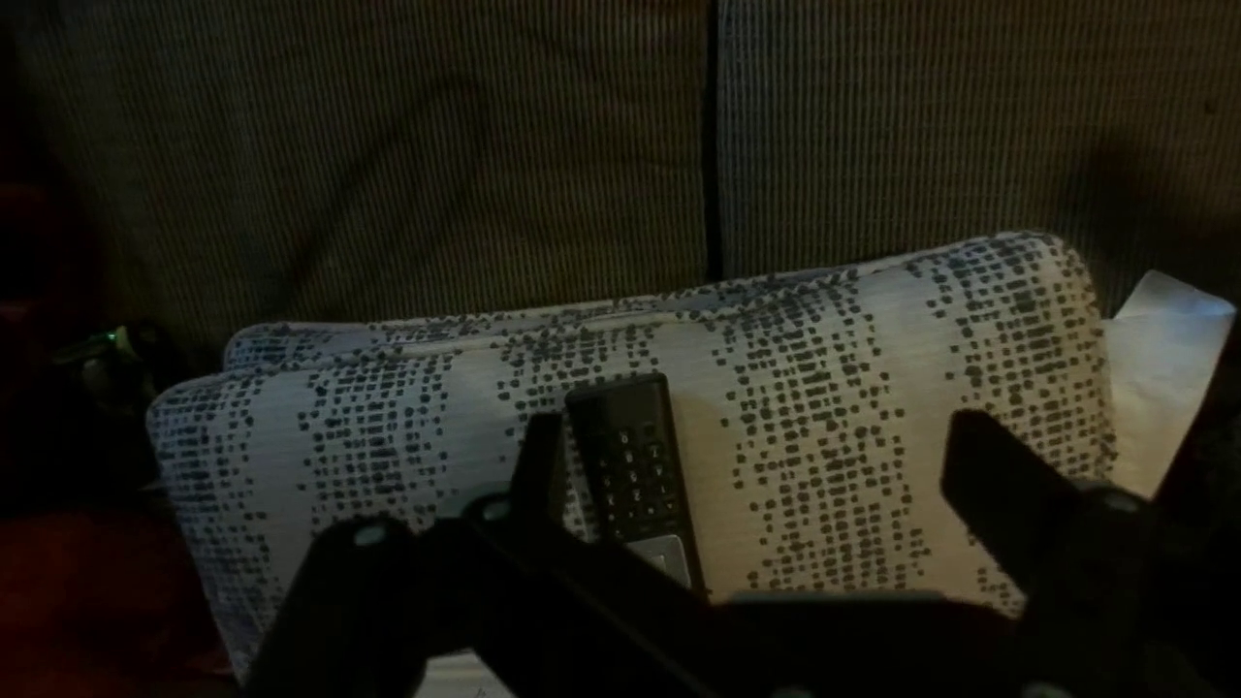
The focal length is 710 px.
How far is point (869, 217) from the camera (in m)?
0.476
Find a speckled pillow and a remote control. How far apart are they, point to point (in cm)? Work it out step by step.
Speckled pillow: pixel (825, 407), depth ≈ 35.7 cm
Remote control: pixel (634, 480), depth ≈ 34.5 cm
Offset in the image plane ≈ 10.2 cm
Depth offset = 35.7 − 34.5 = 1.2 cm
Distance = √(offset in the image plane² + depth offset²) = √(10.2² + 1.2²) = 10.3 cm
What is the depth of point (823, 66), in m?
0.454
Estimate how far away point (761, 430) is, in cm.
35.7
